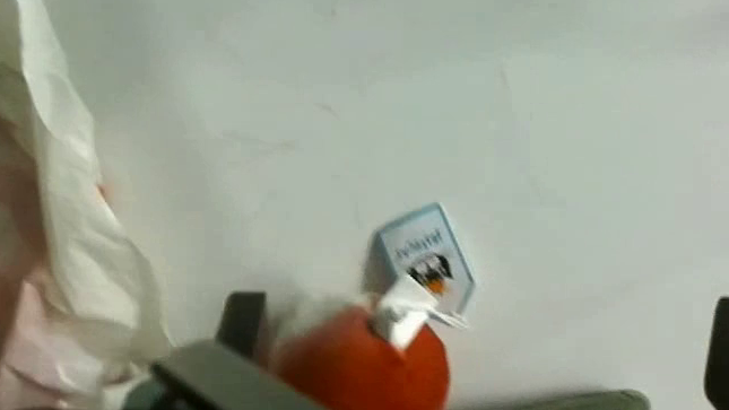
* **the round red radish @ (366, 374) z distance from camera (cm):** 32.8
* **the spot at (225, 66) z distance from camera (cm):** 36.0
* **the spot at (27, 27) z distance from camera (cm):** 33.7
